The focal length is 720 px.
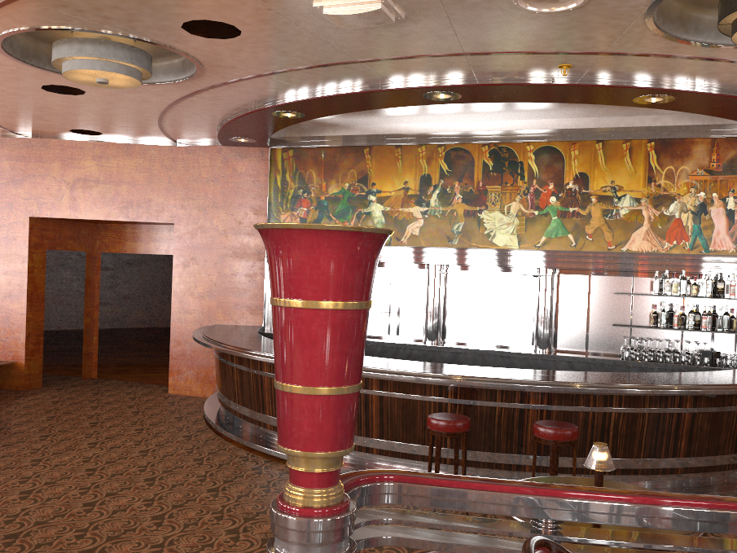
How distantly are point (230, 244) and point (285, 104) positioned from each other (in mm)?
3258

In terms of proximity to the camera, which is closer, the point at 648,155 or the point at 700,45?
the point at 700,45

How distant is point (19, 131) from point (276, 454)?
20.2 ft

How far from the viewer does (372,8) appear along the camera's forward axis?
4.56 meters

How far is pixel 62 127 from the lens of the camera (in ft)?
31.2

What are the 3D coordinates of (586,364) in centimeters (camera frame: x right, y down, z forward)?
(255, 103, 843)

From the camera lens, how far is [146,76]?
20.9 feet

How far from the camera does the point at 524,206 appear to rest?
8.92 metres

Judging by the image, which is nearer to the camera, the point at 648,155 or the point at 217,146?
the point at 648,155

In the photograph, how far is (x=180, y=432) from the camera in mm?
8081

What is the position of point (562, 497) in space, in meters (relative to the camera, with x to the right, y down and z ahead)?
(0.58, 0.66, 2.17)

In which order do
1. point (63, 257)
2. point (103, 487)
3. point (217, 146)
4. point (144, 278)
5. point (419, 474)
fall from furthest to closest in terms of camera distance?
point (144, 278) → point (63, 257) → point (217, 146) → point (103, 487) → point (419, 474)

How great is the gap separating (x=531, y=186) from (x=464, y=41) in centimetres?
387

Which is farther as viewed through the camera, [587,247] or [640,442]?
[587,247]

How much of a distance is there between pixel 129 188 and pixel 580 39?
23.4 feet

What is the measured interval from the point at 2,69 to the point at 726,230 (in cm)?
766

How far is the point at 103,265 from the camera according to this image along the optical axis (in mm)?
20024

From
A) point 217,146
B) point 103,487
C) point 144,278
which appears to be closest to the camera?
point 103,487

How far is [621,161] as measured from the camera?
28.0ft

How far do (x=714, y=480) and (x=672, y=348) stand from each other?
6.55 feet

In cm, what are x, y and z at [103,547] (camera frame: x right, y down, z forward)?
(-175, 179, 477)

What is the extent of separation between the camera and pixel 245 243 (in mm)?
10117

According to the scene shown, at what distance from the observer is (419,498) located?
2.24 m
